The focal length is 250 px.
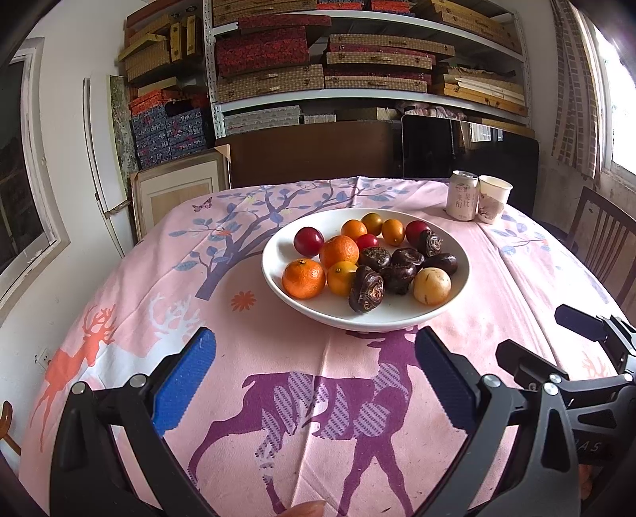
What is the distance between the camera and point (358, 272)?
23.0 centimetres

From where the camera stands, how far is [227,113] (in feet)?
3.43

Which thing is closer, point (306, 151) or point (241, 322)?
point (241, 322)

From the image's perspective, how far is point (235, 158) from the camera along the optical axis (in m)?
1.12

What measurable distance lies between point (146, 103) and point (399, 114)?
149.1cm

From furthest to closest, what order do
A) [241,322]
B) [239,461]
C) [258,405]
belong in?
1. [241,322]
2. [258,405]
3. [239,461]

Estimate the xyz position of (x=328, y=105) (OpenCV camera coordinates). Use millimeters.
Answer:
(78, -853, 1141)

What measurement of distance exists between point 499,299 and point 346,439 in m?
0.24

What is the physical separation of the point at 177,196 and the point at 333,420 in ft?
4.29

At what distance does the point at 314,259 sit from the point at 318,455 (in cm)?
24.0

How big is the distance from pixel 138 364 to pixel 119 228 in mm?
1330

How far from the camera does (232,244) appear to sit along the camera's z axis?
39.3 cm

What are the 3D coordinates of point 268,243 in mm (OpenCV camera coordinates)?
(-60, -24, 312)

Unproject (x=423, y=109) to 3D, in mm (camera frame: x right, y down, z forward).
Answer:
(585, -814, 1032)

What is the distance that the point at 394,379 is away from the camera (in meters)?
0.18

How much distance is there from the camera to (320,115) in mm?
1095

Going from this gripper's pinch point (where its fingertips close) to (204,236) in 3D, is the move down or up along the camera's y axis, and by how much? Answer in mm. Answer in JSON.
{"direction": "up", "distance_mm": 82}

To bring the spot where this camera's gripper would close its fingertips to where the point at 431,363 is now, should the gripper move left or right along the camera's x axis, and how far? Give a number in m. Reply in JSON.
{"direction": "right", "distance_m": 0.051}

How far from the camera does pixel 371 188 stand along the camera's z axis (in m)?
0.56

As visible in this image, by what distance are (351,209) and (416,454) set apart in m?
0.35

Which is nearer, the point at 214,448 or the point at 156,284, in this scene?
the point at 214,448

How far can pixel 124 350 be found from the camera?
20.3 centimetres

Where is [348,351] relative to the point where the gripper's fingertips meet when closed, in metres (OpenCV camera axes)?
(0.032, 0.048, 0.083)

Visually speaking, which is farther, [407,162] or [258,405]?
[407,162]

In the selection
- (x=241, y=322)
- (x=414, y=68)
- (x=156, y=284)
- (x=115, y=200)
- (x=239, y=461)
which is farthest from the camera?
(x=115, y=200)

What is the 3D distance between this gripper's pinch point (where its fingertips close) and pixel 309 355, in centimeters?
9.6

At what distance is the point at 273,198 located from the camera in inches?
21.69
